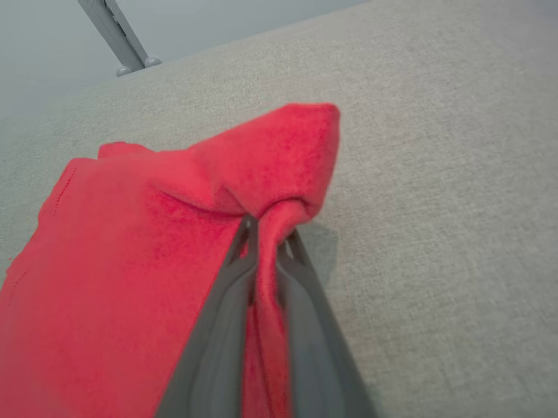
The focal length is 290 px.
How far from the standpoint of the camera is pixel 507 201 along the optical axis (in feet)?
0.515

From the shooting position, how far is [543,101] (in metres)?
0.188

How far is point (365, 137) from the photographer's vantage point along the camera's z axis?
0.196 m

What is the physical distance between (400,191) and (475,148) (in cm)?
5.7

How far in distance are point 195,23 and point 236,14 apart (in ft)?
0.280

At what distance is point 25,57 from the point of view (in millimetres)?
560

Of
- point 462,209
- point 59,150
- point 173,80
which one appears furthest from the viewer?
point 173,80

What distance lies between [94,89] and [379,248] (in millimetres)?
380

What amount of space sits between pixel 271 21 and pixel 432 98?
0.494 metres

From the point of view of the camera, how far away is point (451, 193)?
165mm

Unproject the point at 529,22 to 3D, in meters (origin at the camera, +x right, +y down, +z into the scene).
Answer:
(0.219, -0.163, 0.240)

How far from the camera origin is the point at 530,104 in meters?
0.188

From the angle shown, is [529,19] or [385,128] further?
[529,19]

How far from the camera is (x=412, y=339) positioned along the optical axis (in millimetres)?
134

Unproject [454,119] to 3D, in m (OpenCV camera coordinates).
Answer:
(0.118, -0.060, 0.191)

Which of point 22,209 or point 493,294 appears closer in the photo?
point 493,294

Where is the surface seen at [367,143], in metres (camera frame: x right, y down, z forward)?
(0.059, -0.045, 0.193)

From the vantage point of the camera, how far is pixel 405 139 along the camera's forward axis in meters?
0.189

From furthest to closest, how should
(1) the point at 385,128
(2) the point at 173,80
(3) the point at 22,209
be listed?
(2) the point at 173,80, (3) the point at 22,209, (1) the point at 385,128

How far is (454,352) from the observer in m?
0.129

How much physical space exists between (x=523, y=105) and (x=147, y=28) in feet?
2.090

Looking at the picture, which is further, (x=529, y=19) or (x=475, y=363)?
(x=529, y=19)

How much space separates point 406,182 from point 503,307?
7.9cm
